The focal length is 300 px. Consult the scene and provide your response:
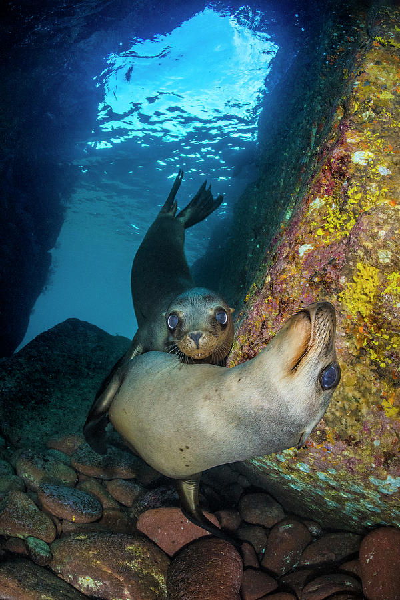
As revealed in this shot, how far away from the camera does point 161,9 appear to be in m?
7.69

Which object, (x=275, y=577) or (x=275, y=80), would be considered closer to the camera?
(x=275, y=577)

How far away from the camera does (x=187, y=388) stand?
75.0 inches

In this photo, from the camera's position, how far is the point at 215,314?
8.20 feet

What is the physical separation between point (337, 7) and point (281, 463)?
18.1 ft

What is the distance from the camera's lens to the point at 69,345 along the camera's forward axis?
550cm

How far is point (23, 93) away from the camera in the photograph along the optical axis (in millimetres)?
8852

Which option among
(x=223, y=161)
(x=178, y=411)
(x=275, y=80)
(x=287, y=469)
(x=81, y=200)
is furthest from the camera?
(x=81, y=200)

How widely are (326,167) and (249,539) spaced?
10.3 ft

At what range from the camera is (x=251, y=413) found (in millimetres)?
1539

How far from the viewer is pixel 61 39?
8297mm

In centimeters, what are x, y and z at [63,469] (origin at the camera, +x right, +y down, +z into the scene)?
(-140, 175, 313)

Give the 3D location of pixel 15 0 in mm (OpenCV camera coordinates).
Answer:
(-3985, -6479, 6574)

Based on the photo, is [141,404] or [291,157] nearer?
[141,404]

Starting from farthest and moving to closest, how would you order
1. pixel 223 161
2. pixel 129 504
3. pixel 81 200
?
pixel 81 200 → pixel 223 161 → pixel 129 504

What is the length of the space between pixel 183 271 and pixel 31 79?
8.82 meters

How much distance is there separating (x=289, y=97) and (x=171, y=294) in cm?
591

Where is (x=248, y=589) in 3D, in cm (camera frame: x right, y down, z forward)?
(36, 214, 225)

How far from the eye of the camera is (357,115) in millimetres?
2057

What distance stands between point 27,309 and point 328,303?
10.7m

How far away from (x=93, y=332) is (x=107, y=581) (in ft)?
15.1

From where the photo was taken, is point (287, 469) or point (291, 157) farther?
point (291, 157)

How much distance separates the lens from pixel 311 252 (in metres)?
2.07
